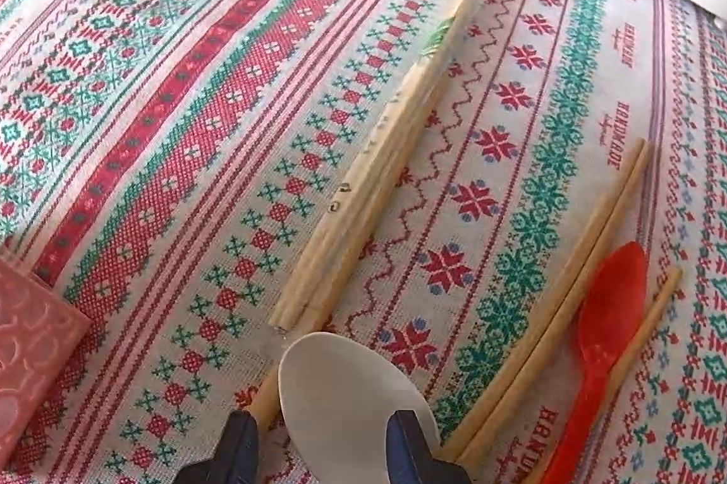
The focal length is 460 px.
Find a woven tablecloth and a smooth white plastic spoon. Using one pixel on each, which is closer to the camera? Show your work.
Woven tablecloth: at (171, 64), depth ≈ 16.9 cm
Smooth white plastic spoon: at (341, 398), depth ≈ 11.4 cm
Compare the depths: 11.4 < 16.9
Closer to the camera: smooth white plastic spoon
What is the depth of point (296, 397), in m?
0.114
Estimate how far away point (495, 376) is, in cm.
12.8
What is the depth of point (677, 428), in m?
0.120
